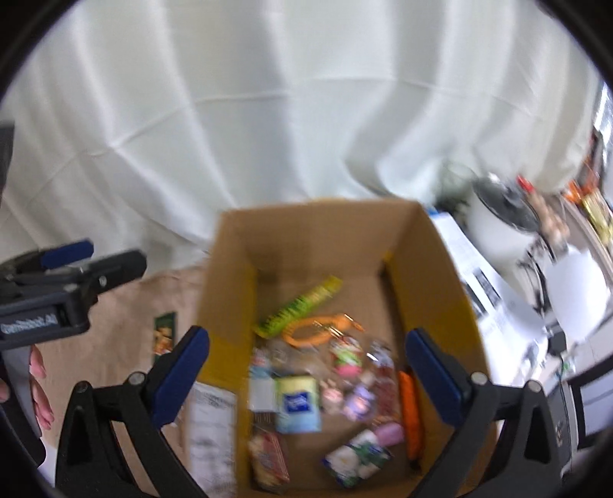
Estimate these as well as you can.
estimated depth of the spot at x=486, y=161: 0.360 m.
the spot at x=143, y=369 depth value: 0.281 m.
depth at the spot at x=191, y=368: 0.083 m.
